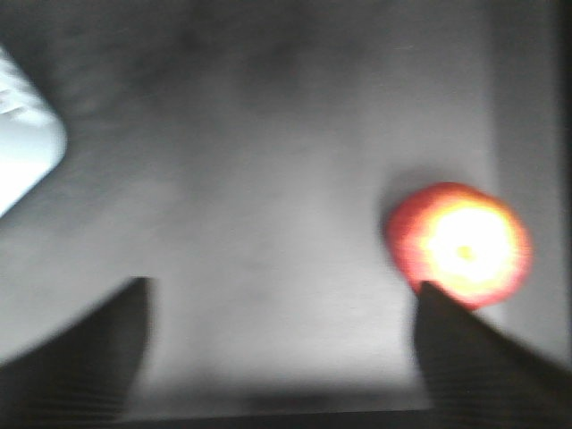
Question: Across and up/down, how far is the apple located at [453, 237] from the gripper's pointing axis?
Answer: Right 3.8 in / down 1.5 in

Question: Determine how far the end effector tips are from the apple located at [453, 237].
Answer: Around 6.4 in

